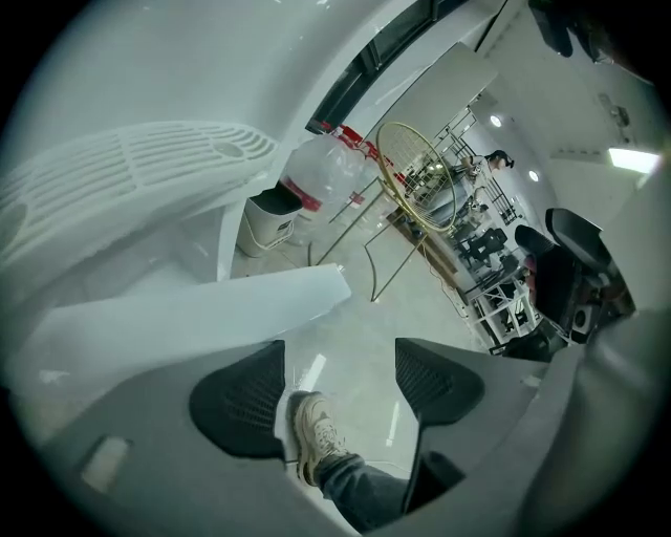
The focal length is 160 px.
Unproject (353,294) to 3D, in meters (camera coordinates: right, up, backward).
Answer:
(0.085, -0.133, -0.774)

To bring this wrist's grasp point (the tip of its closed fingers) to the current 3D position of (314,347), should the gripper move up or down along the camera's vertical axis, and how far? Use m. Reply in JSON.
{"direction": "down", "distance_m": 0.219}

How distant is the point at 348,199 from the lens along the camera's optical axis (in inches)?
36.79

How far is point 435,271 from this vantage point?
2071mm

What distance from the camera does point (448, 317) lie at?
1.431 metres

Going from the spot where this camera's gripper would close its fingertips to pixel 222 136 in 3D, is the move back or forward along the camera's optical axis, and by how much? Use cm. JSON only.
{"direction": "back", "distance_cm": 4.0}

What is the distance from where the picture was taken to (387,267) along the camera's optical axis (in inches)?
45.79

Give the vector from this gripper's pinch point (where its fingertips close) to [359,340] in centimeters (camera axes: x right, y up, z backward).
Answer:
(8.6, -25.3, -52.0)

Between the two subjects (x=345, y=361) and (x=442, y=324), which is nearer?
(x=345, y=361)

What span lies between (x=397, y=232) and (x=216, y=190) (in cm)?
207.7

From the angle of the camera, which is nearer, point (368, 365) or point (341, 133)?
point (341, 133)

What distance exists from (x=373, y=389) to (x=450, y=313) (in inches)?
61.00

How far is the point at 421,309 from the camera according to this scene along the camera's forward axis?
3.734 ft

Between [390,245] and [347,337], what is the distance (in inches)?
43.39

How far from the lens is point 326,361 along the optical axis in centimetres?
49.6

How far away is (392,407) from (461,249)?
14.241 feet

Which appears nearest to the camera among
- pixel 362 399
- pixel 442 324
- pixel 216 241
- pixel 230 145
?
pixel 230 145

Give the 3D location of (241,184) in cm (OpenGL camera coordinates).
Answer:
(-8.0, 7.0, -11.3)

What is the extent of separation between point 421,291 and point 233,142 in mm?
1562

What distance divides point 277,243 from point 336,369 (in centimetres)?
49.4

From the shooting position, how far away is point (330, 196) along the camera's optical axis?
564 millimetres

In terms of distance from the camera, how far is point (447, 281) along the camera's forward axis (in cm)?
218.0

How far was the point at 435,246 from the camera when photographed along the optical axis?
7.232ft

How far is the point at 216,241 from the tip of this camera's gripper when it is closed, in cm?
24.8

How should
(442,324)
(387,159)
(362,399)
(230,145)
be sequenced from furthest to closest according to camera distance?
(442,324) → (387,159) → (362,399) → (230,145)

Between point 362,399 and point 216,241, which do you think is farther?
point 362,399

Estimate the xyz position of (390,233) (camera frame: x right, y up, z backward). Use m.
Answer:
(0.602, 0.381, -1.706)
